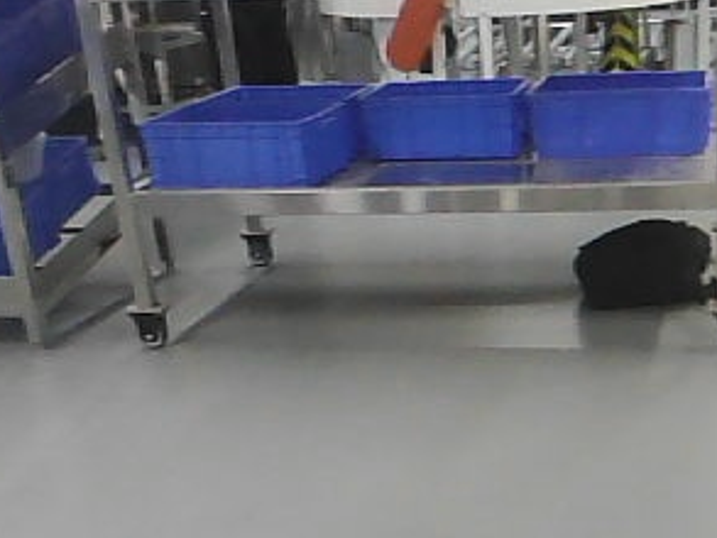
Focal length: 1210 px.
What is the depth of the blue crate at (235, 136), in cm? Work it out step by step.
Actual size ≈ 52.2 cm
Edges: (143, 136), (358, 136)
Size in the image = 358 - 143 = 215 px
Distance from the camera = focal length · actual size / size in the image = 1210 · 52.2 / 215 = 293.8 cm
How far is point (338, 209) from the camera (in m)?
2.821
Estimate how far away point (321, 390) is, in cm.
263.1
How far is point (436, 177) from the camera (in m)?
2.908
